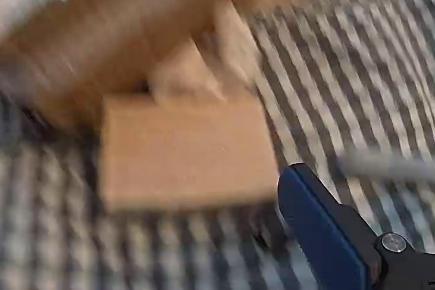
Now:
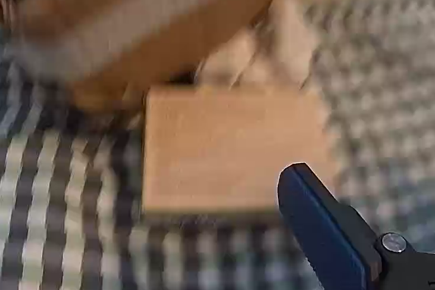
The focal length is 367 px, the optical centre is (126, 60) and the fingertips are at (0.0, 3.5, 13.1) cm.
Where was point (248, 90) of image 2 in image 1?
[196, 94]
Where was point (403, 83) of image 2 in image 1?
[350, 78]
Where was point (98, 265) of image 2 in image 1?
[78, 257]
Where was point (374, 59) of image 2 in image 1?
[320, 58]
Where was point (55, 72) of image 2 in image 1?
[27, 94]
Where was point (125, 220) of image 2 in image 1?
[98, 217]
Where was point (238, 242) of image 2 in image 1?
[198, 234]
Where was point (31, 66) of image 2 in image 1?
[6, 88]
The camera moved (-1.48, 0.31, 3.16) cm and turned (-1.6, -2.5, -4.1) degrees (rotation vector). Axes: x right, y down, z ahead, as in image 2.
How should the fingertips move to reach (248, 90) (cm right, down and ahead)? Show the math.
Same point in image 1: (196, 94)
Lens distortion: too large to triangulate
Depth ≈ 20.3 cm
Right of the camera ≈ 7.0 cm
Down from the camera ≈ 1.7 cm
Offset = (right, down, depth) − fingertips = (7.0, 1.7, 20.3) − (0.0, 3.5, 13.1) = (7.0, -1.8, 7.2) cm
Between the fingers? no
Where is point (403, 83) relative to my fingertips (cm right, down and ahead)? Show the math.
Same point in image 1: (350, 78)
Lens distortion: too large to triangulate
Depth ≈ 20.8 cm
Right of the camera ≈ 19.9 cm
Down from the camera ≈ 1.6 cm
Offset = (right, down, depth) − fingertips = (19.9, 1.6, 20.8) − (0.0, 3.5, 13.1) = (19.9, -1.9, 7.7) cm
Between the fingers? no
